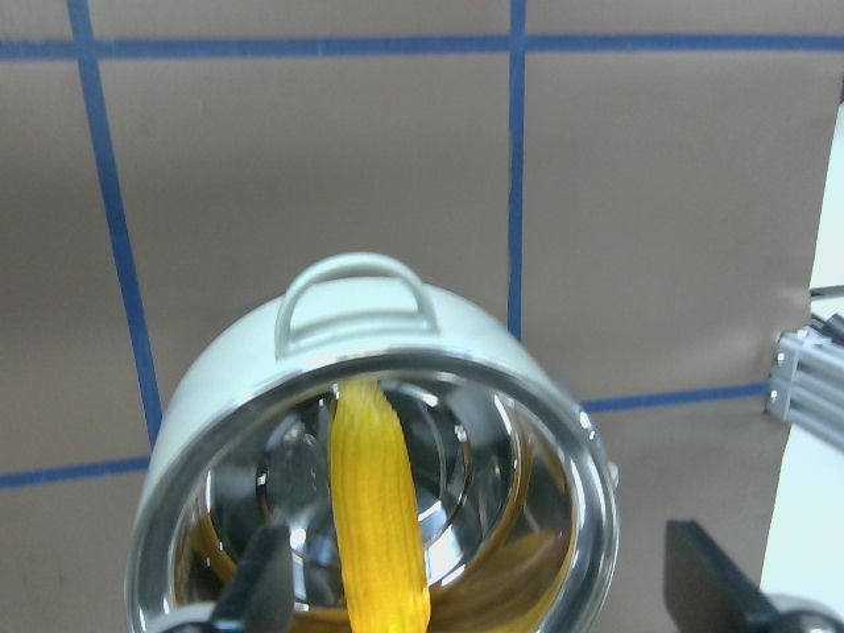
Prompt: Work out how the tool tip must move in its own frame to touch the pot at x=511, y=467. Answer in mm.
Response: Move the gripper 39 mm right, 54 mm down and 203 mm forward.

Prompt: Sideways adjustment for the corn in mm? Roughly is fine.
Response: Should be 40 mm left.

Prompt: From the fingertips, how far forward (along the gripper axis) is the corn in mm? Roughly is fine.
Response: Approximately 159 mm.

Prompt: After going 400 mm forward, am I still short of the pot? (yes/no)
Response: no

